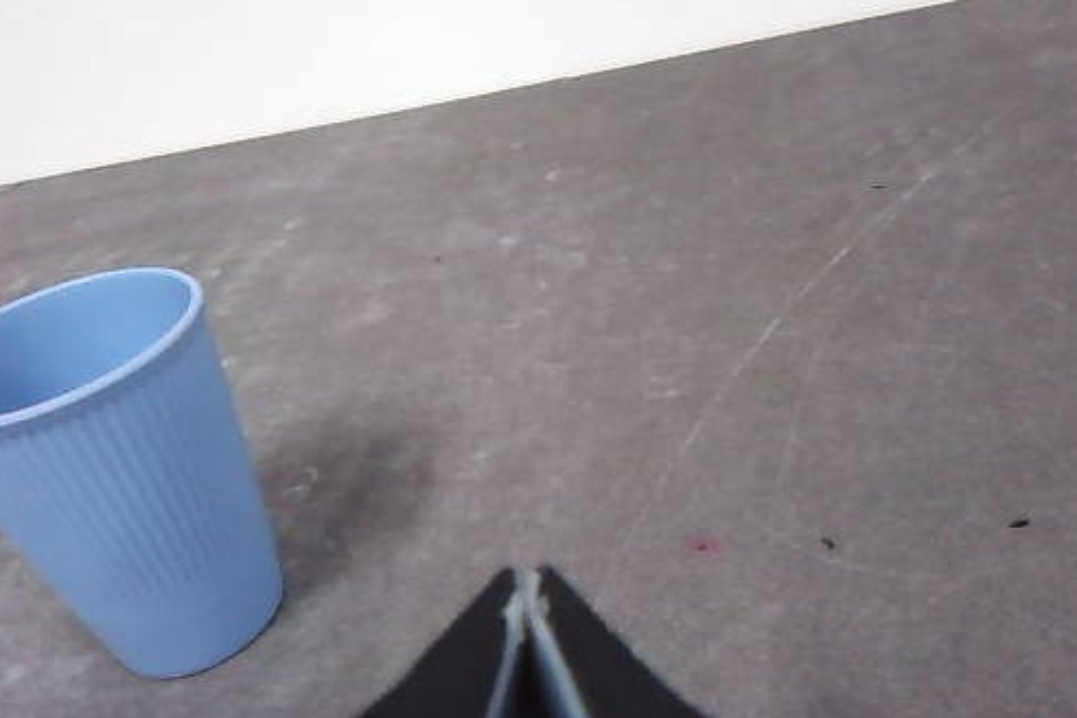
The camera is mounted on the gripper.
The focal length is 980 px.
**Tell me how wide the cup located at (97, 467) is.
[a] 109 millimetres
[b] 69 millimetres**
[b]

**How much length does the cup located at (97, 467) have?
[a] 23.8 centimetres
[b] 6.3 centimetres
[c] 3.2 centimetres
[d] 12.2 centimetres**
[d]

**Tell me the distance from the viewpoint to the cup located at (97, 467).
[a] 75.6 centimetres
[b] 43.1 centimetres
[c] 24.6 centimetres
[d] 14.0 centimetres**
[c]

